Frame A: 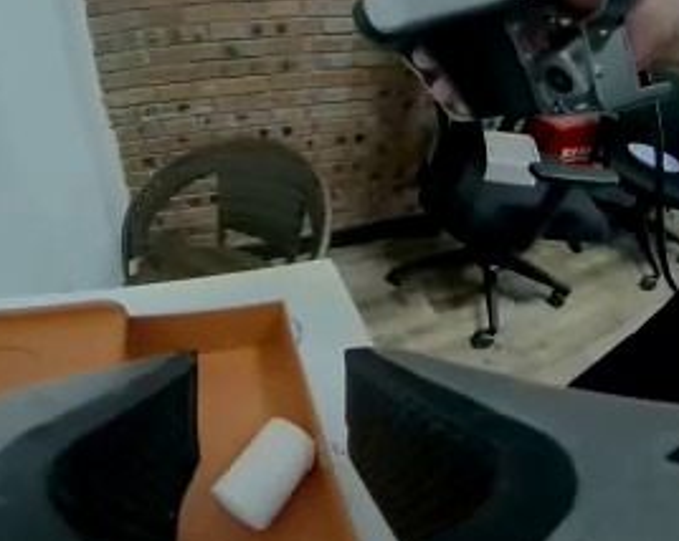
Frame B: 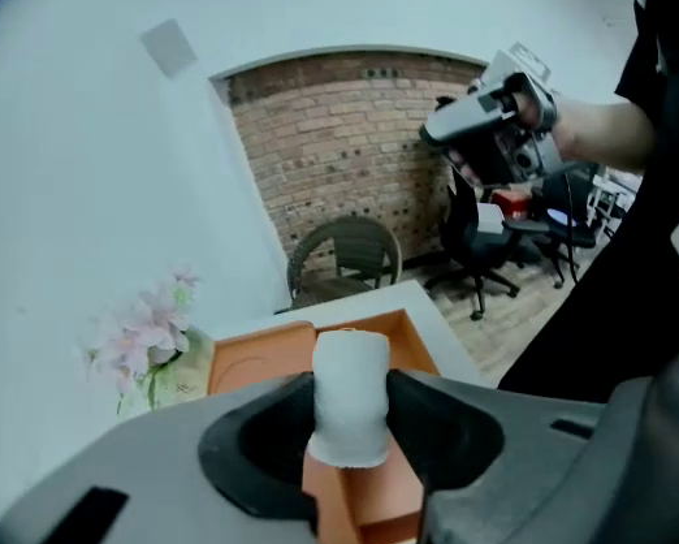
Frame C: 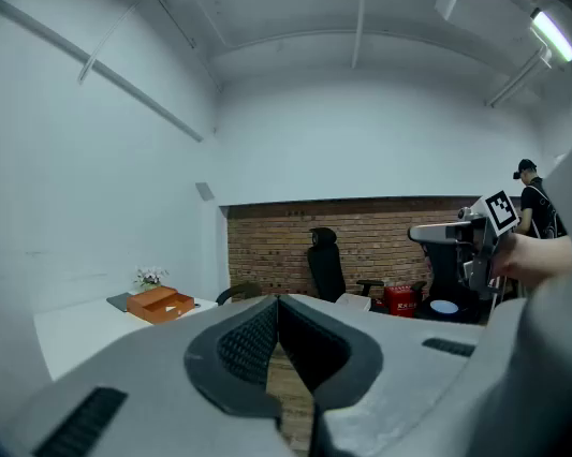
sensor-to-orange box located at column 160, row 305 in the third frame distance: 669 millimeters
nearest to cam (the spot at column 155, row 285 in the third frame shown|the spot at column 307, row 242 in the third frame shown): the spot at column 155, row 285 in the third frame shown
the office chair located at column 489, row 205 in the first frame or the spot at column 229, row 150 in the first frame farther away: the office chair located at column 489, row 205 in the first frame
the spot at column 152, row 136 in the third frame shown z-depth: 917 millimeters
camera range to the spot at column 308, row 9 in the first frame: 1003 millimeters
